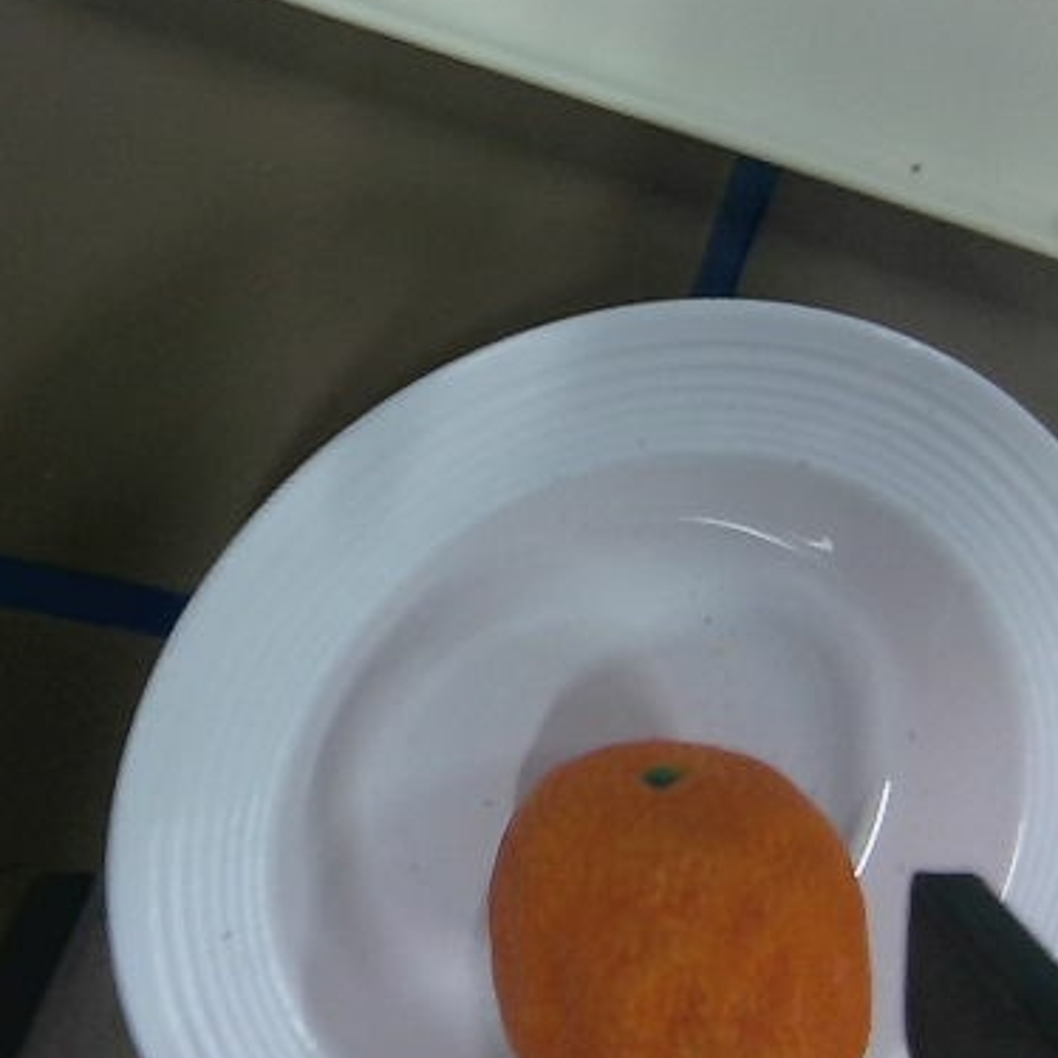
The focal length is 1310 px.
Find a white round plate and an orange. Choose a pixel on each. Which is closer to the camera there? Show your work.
White round plate: pixel (765, 530), depth ≈ 29.1 cm
Orange: pixel (677, 898), depth ≈ 24.8 cm
Comparison: 24.8 < 29.1
Answer: orange
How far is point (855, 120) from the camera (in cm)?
28.5
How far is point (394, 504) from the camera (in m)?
0.25
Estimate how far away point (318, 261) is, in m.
0.27
